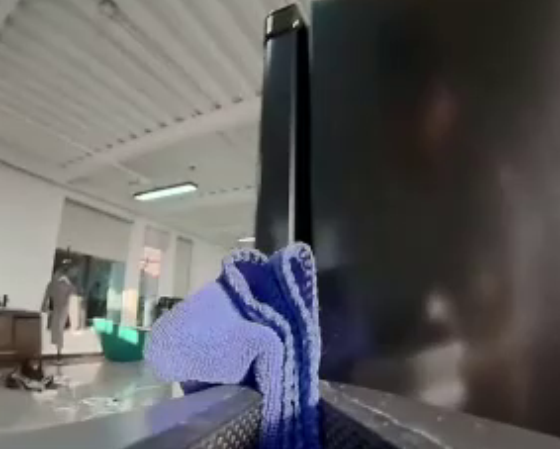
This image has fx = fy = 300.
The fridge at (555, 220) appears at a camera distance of 91 mm.
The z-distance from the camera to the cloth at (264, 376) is 88 mm.
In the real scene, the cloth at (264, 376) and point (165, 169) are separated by 4462 mm, point to point.
